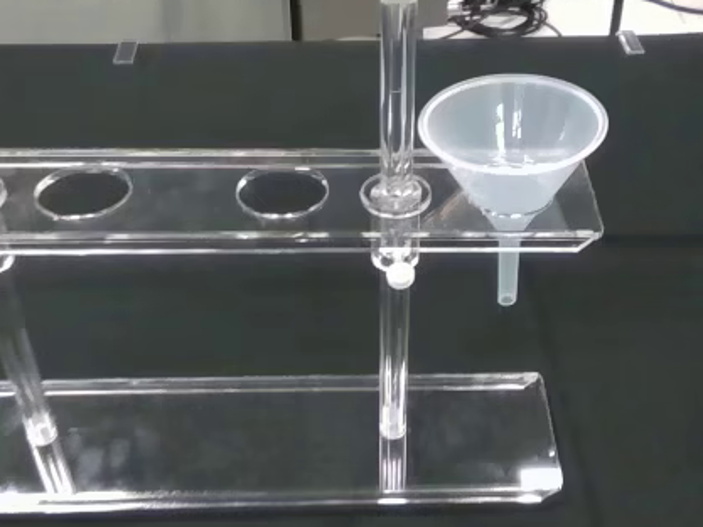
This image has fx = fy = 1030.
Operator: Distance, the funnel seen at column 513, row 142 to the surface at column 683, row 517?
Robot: 23.9cm
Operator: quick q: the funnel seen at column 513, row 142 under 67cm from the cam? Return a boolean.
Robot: true
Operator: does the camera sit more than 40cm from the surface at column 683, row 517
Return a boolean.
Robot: true
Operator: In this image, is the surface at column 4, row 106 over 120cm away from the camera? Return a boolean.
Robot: false
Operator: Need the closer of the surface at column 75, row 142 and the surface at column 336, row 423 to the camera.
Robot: the surface at column 336, row 423
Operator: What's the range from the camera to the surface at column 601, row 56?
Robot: 100.0cm
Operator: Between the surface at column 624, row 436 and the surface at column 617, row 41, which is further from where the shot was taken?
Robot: the surface at column 617, row 41
